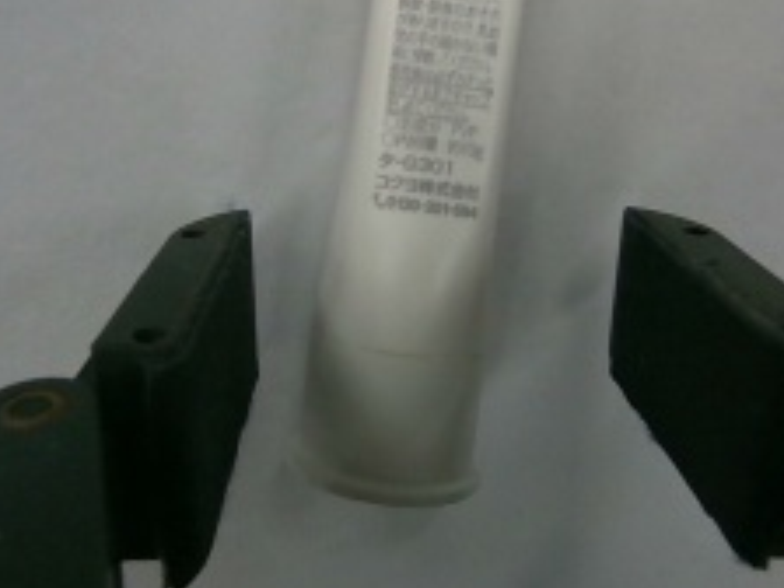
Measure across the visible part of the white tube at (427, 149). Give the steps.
Actual size ~ 1.9 cm
Edge pixels: (351, 142), (501, 157)
Apparent size = sqrt((501 - 351)**2 + (157 - 142)**2) = 151 px
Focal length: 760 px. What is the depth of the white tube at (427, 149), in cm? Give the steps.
Depth = focal length * actual size / apparent size = 760 * 1.9 / 151 = 9.6 cm
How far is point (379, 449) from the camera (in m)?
0.095
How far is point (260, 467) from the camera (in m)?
0.116
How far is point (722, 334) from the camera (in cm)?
7.5
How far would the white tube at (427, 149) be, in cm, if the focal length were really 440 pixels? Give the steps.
Depth = focal length * actual size / apparent size = 440 * 1.9 / 151 = 5.5 cm
